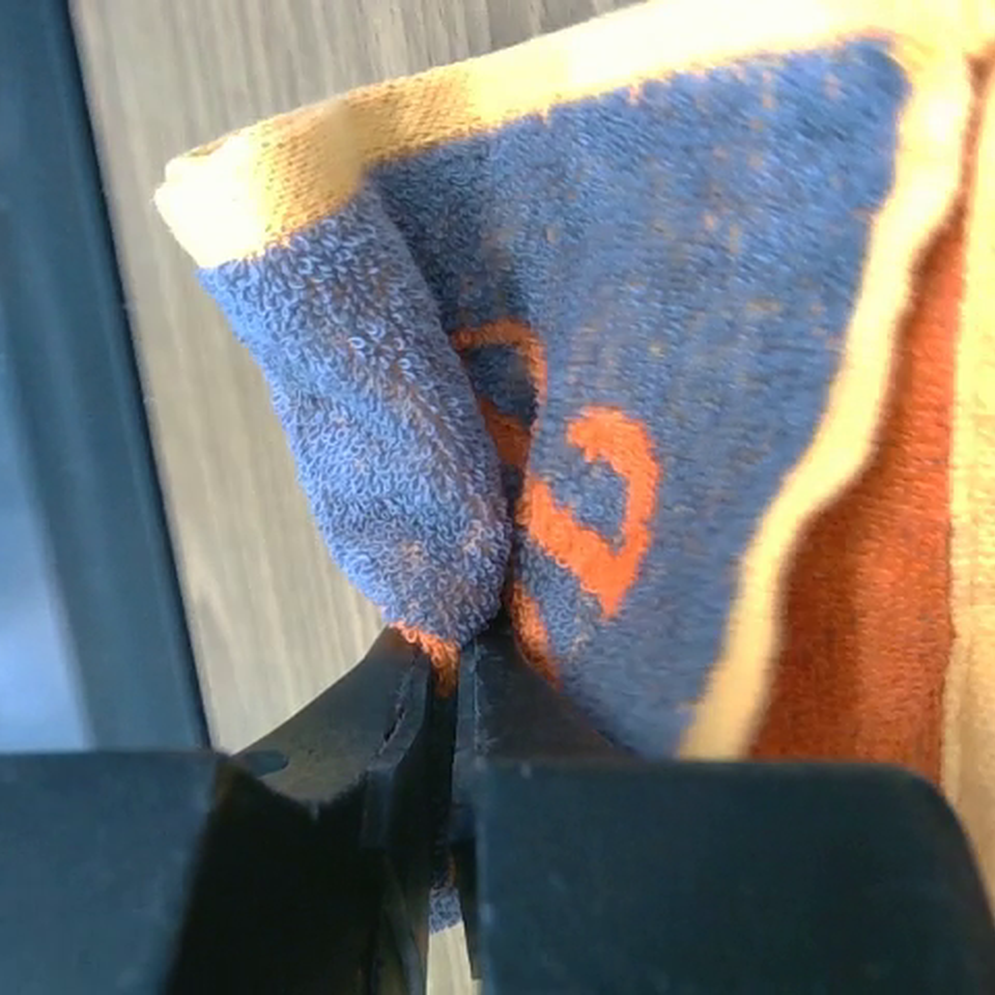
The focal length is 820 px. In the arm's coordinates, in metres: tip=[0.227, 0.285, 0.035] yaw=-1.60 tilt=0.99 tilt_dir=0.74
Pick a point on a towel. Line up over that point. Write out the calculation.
Towel: pixel (691, 332)
Where the gripper would land: (501, 594)
Error right in the picture ~ 0.052 m
Error up in the picture ~ 0.051 m
Picture right, in the arm's axes = (cos(yaw), sin(yaw)) = (cos(-1.60), sin(-1.60)) = (-0.029, -1.000)
Picture up, in the arm's axes = (-sin(yaw), cos(yaw)) = (1.000, -0.029)
Move = error right * picture right + error up * picture up = 0.052 * (-0.029, -1.000) + 0.051 * (1.000, -0.029) = (0.049, -0.053) m
Goal = tip + move = (0.227, 0.285) + (0.049, -0.053) = (0.276, 0.232) m
Length of the move = sqrt(0.049**2 + (-0.053)**2) = 0.072 m
Lined up before the move (within 0.02 m)? 0.072 >= 0.02, so no
